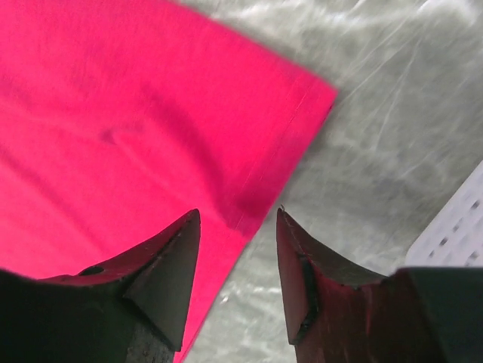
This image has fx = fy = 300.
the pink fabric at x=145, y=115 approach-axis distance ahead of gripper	5.7 centimetres
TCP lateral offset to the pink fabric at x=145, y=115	left: 5.5 centimetres
